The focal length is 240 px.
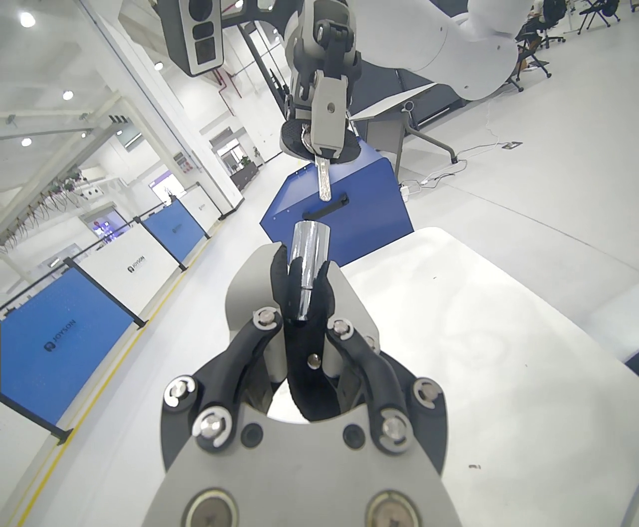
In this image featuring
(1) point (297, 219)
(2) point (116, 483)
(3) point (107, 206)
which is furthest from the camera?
(3) point (107, 206)

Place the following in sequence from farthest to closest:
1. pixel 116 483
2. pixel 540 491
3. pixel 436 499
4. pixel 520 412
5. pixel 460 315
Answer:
pixel 116 483
pixel 460 315
pixel 520 412
pixel 540 491
pixel 436 499

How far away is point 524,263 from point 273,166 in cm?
741.5

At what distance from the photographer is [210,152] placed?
18.421 feet

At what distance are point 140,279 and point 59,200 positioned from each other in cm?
300.0

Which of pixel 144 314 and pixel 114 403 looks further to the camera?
pixel 144 314

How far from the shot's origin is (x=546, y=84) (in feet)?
8.622

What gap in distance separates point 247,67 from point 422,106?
489.3 centimetres

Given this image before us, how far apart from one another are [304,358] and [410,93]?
2.691 m

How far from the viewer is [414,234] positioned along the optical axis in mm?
655

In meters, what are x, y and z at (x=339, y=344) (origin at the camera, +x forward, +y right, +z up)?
(0.085, 0.012, -0.027)

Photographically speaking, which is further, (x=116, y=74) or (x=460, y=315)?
(x=116, y=74)

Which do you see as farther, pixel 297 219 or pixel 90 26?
pixel 90 26

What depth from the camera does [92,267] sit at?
2.887 metres

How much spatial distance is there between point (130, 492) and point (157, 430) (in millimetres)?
341

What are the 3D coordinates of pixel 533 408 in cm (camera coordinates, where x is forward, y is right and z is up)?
(25.6, 26.5, -16.4)

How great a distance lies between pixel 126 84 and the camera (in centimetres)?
397.9

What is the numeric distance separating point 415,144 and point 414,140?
236 millimetres

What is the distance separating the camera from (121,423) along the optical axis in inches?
66.68

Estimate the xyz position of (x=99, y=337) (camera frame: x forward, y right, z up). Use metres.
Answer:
(2.694, -2.439, -0.824)

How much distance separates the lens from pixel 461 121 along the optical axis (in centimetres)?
308.8

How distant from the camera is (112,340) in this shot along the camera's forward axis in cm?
281.6

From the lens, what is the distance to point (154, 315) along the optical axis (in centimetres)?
327.4
